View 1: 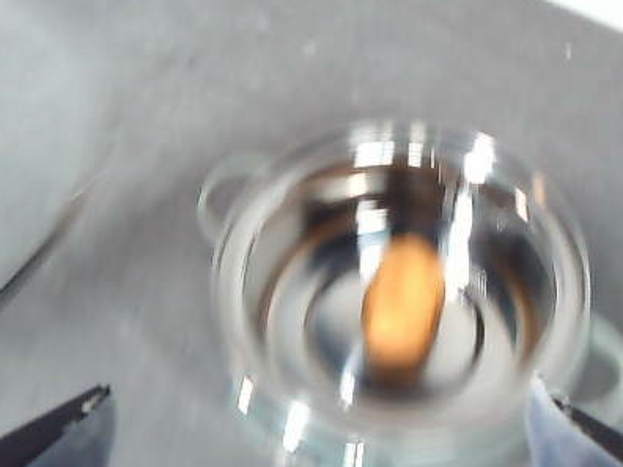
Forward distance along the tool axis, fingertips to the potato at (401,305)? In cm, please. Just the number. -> 32
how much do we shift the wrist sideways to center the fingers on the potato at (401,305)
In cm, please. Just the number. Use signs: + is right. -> 5
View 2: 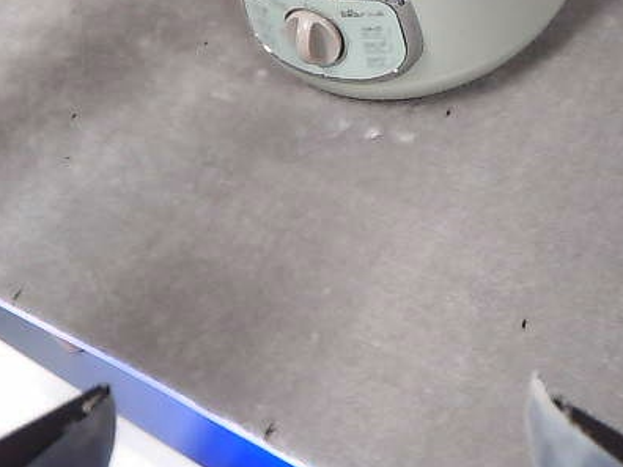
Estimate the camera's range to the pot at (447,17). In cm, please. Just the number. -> 42
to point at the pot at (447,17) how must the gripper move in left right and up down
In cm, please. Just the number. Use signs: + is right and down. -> (7, -6)
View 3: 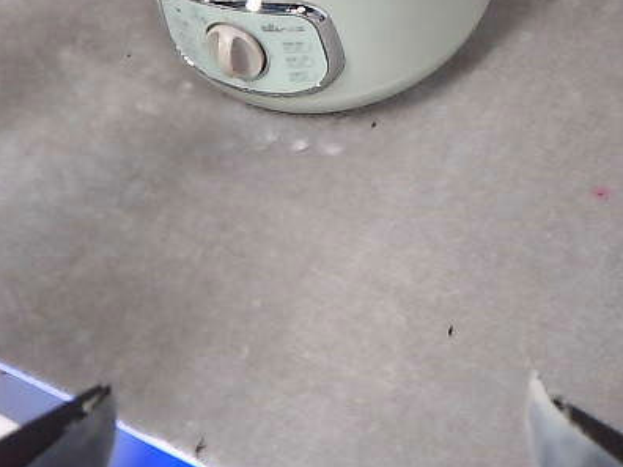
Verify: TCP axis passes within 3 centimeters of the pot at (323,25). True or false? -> False
